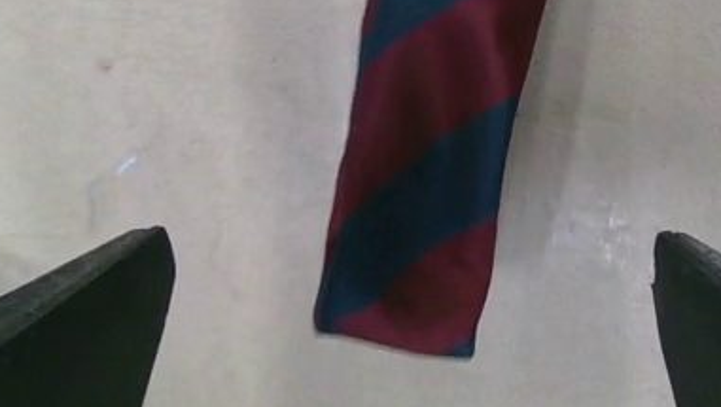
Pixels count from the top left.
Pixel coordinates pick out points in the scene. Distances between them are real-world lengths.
[INFO] d(the spot at (646,239), the spot at (474,218)): 4.1 centimetres.
[INFO] d(the spot at (585,40), the spot at (386,131)): 4.9 centimetres.
[INFO] d(the spot at (171,390), the spot at (163,389)): 0.3 centimetres.
[INFO] camera depth of the spot at (474,218): 18.7 centimetres.
[INFO] distant one of the spot at (585,40), the spot at (163,389): The spot at (163,389).
